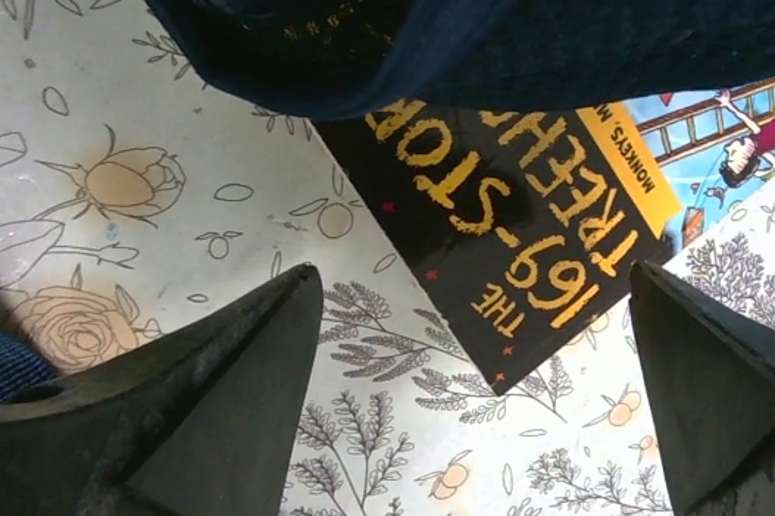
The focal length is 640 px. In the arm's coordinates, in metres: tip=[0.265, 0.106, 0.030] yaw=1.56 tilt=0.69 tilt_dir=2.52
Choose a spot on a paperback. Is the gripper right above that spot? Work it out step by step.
Paperback: pixel (516, 213)
Going straight down, the gripper lands at: (455, 258)
Error right in the image ~ 0.016 m
Error up in the image ~ 0.009 m
Image right, in the arm's axes = (cos(yaw), sin(yaw)) = (cos(1.56), sin(1.56)) = (0.011, 1.000)
Image up, in the arm's axes = (-sin(yaw), cos(yaw)) = (-1.000, 0.011)
Move = error right * image right + error up * image up = 0.016 * (0.011, 1.000) + 0.009 * (-1.000, 0.011) = (-0.009, 0.016) m
Goal = tip + move = (0.265, 0.106) + (-0.009, 0.016) = (0.256, 0.122) m
Distance to move = sqrt((-0.009)**2 + 0.016**2) = 0.018 m
Lined up (within 0.02 m)? 0.018 < 0.02, so yes
